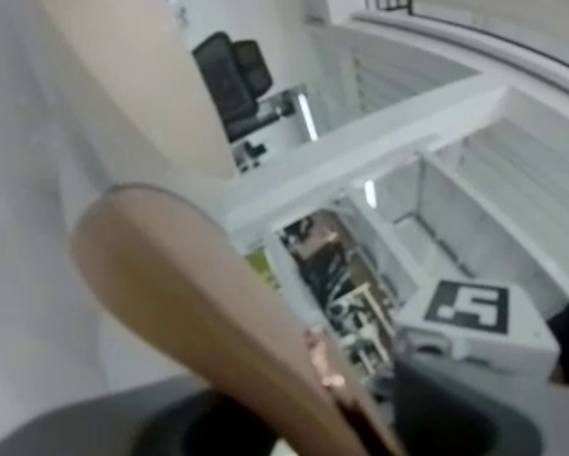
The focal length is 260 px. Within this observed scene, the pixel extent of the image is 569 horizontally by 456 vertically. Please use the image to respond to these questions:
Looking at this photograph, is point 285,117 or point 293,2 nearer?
point 293,2

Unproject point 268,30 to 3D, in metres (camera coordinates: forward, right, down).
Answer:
(3.463, -0.362, -3.038)

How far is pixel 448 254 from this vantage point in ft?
4.269

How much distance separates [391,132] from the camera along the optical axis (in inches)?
42.42

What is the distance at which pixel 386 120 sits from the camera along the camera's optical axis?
1.137 meters

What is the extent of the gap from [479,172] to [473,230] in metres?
1.466

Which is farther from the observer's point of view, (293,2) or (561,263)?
(293,2)

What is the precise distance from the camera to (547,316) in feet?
2.156

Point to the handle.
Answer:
(215, 307)

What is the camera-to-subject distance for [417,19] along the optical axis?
1.846m

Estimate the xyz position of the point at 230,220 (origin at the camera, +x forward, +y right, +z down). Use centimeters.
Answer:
(114.0, -23.7, -3.4)

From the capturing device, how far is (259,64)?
138.6 centimetres

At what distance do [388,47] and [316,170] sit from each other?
1.829m

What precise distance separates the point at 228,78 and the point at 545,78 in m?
1.932

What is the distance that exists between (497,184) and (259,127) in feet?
18.102

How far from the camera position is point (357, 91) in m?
3.414

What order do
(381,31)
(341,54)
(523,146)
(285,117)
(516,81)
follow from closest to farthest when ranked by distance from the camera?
(516,81) < (523,146) < (381,31) < (341,54) < (285,117)

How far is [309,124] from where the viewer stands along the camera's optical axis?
5.424m
